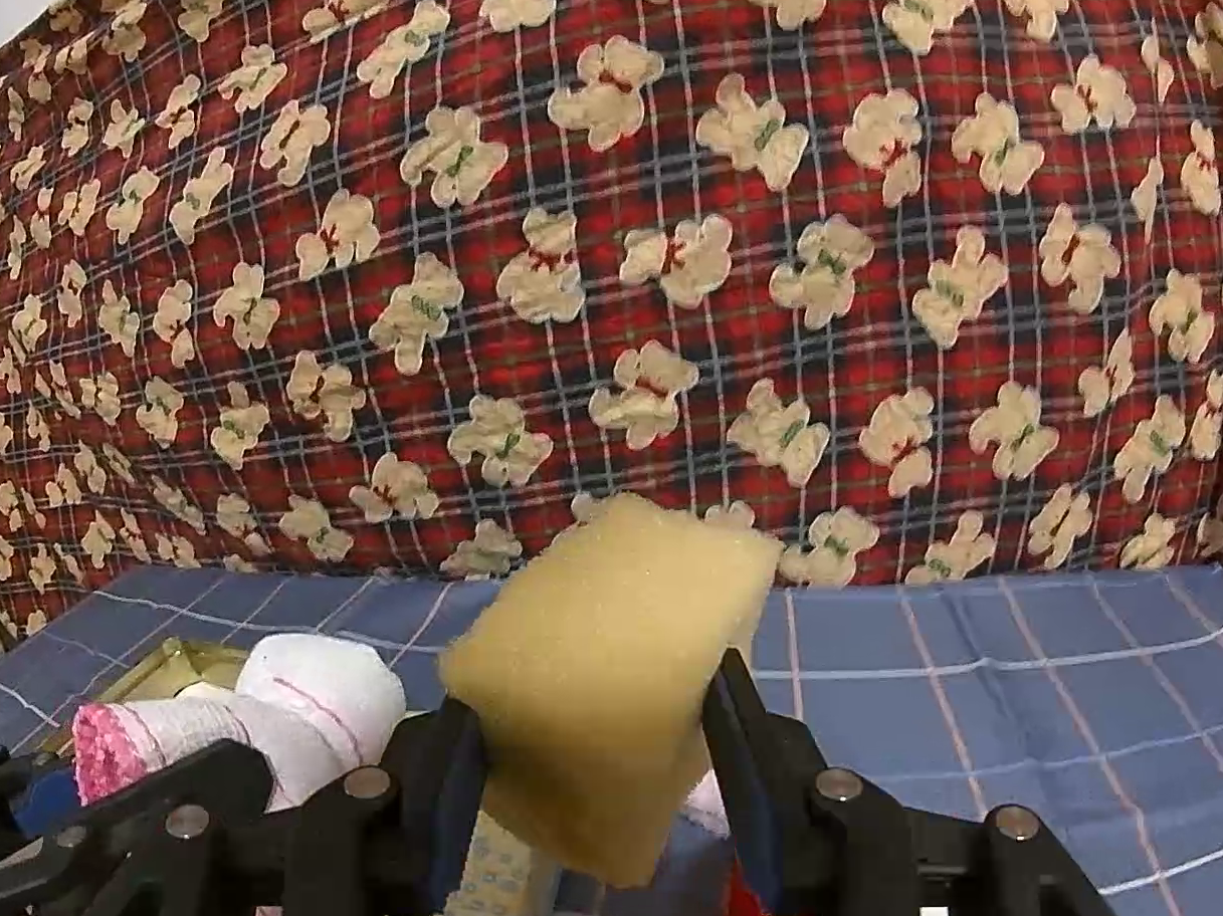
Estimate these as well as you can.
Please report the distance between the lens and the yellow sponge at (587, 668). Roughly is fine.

Maybe 9 cm.

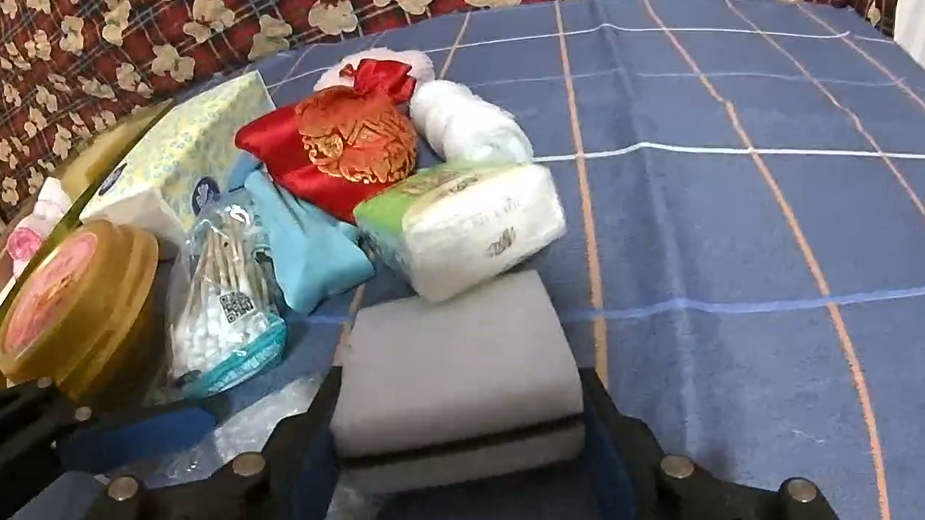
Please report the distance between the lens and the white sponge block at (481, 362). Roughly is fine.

Maybe 10 cm.

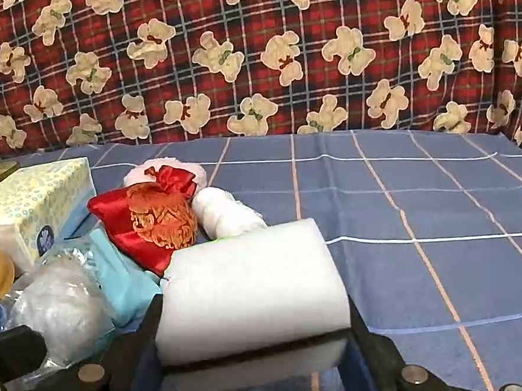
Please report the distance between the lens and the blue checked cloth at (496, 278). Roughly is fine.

Maybe 21 cm.

